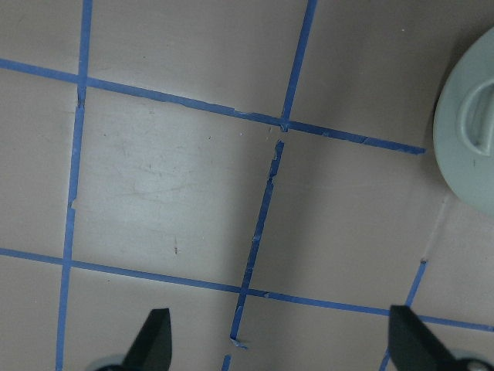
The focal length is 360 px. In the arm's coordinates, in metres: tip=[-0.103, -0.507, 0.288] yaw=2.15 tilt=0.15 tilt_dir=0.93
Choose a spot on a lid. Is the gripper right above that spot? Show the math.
Lid: pixel (464, 119)
Where the gripper would land: (247, 172)
Error right in the image ≈ 0.207 m
Error up in the image ≈ 0.066 m
Image right, in the arm's axes = (cos(yaw), sin(yaw)) = (cos(2.15), sin(2.15)) = (-0.547, 0.837)
Image up, in the arm's axes = (-sin(yaw), cos(yaw)) = (-0.837, -0.547)
Move = error right × image right + error up × image up = 0.207 × (-0.547, 0.837) + 0.066 × (-0.837, -0.547) = (-0.168, 0.137) m
Target = tip + move = (-0.103, -0.507) + (-0.168, 0.137) = (-0.271, -0.370) m
Distance to move = √((-0.168)² + 0.137²) = 0.217 m
Lined up (within 0.02 m)? 0.217 ≥ 0.02, so no
